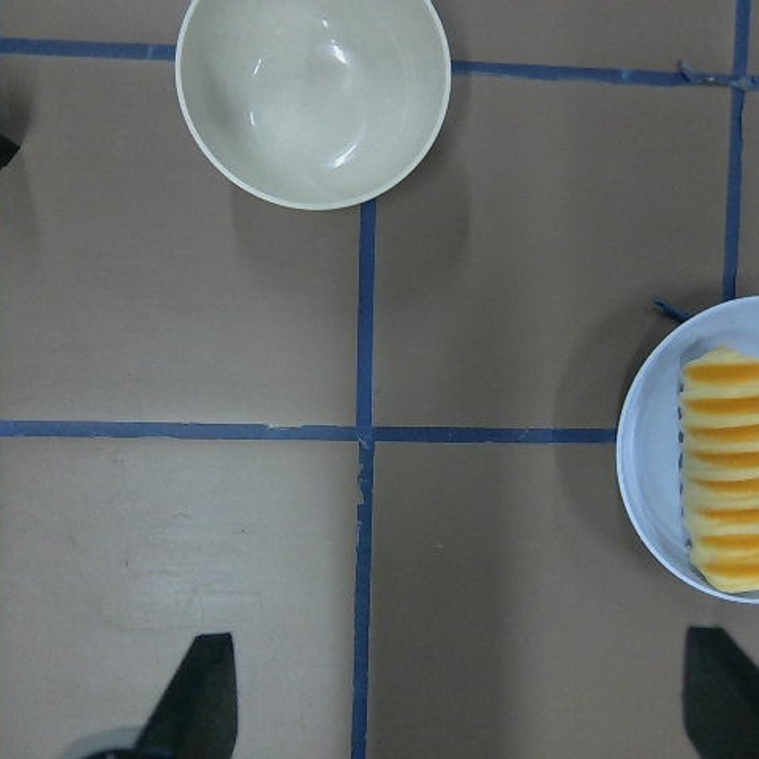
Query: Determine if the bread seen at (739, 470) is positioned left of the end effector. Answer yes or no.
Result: no
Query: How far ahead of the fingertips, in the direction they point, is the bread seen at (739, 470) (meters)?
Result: 0.290 meters
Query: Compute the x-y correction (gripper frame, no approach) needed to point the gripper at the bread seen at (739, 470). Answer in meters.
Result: right: 0.195 meters and down: 0.029 meters
